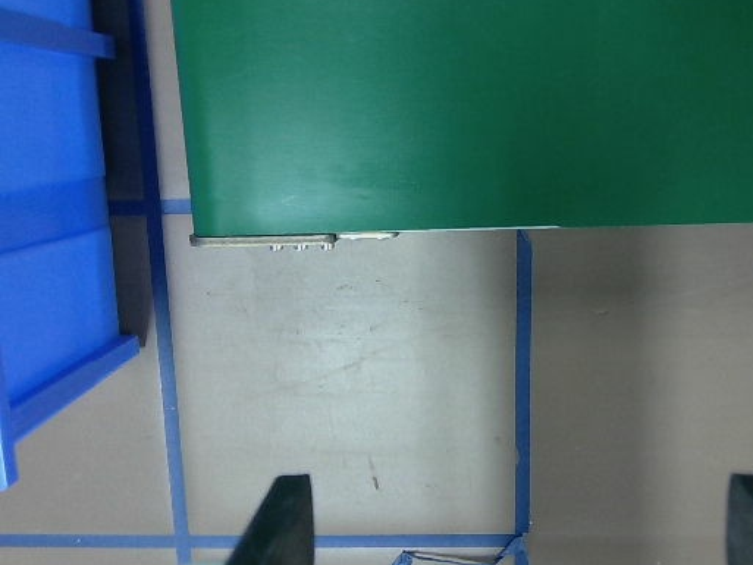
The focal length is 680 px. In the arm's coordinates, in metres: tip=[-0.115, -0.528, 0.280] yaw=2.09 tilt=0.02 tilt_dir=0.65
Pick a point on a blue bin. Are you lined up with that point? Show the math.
Blue bin: at (63, 344)
Where the gripper would land: (494, 274)
Offset right in the picture ≈ -0.247 m
Offset up in the picture ≈ -0.023 m
Picture right, in the arm's axes = (cos(yaw), sin(yaw)) = (cos(2.09), sin(2.09)) = (-0.496, 0.868)
Picture up, in the arm's axes = (-sin(yaw), cos(yaw)) = (-0.868, -0.496)
Move = offset right * picture right + offset up * picture up = -0.247 * (-0.496, 0.868) + (-0.023) * (-0.868, -0.496) = (0.142, -0.203) m
New position = tip + move = (-0.115, -0.528) + (0.142, -0.203) = (0.027, -0.731) m
Distance to move = sqrt(0.142^2 + (-0.203)^2) = 0.248 m
Lined up (within 0.02 m)? 0.248 >= 0.02, so no
